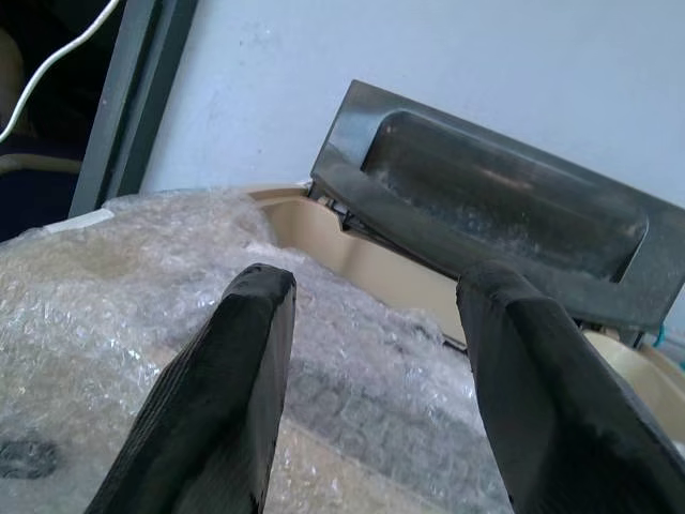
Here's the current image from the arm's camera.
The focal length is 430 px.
For pixel (173, 152) and the raised lid at (492, 202), which is farther from the camera?
(A) pixel (173, 152)
(B) the raised lid at (492, 202)
-> A
For pixel (209, 39) and pixel (401, 248), which is farther from the camera?
(A) pixel (401, 248)
(B) pixel (209, 39)
-> B
For pixel (108, 296) and pixel (602, 274), which is farther from the camera?
(A) pixel (108, 296)
(B) pixel (602, 274)
-> B
Along the viewing direction, how far away is pixel (652, 295)?
(A) 32.2 cm
(B) 46.8 cm
(C) 22.2 cm
(D) 15.2 cm
-> B
depth from camera for pixel (346, 165)
(A) 29.2 cm
(B) 15.7 cm
(C) 8.4 cm
(D) 54.3 cm
-> D
Measure pixel (401, 248) to the raised lid at (492, 202), straight line.
(A) 12.1 cm
(B) 3.7 cm
(C) 2.1 cm
(D) 6.7 cm
-> A
